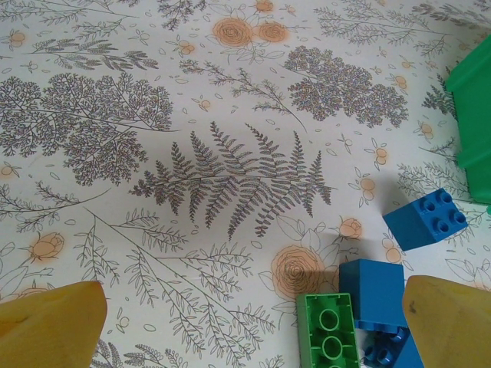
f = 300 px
Operator: Reading the photo row by row from the top, which of the green lego at <326, 326> or the blue lego at <430, 218> would you reach first?
Options: the blue lego | the green lego
Robot: the blue lego
Operator: Rotate the picture so its left edge becomes the top. Is the green lego at <326, 326> now above or below the blue lego at <430, 218>?
Options: below | above
Robot: above
Operator: If an object at the centre and the blue brick at <393, 350> were listed from right to left, would the blue brick at <393, 350> be listed before or after the centre object?
Options: after | before
Robot: before
Operator: Between saying the blue lego at <430, 218> is on the photo's right and saying it is on the photo's left, which is the mistake, the second or the first?
Options: the second | the first
Robot: the second
Operator: In the camera's view, which way, left or right, should the blue brick at <393, 350> be pushed to move it away from the gripper?
Options: left | right
Robot: right
Operator: To turn away from the green lego at <326, 326>, should the wrist camera pan right or left?
Options: right | left
Robot: left
